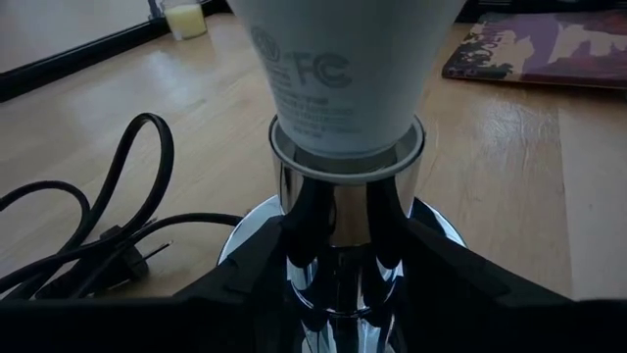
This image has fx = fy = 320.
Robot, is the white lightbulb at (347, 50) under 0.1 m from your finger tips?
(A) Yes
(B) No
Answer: A
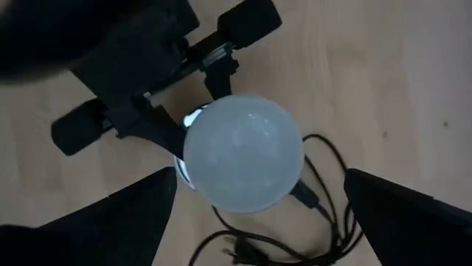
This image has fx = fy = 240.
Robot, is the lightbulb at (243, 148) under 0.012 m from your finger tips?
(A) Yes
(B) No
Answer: B
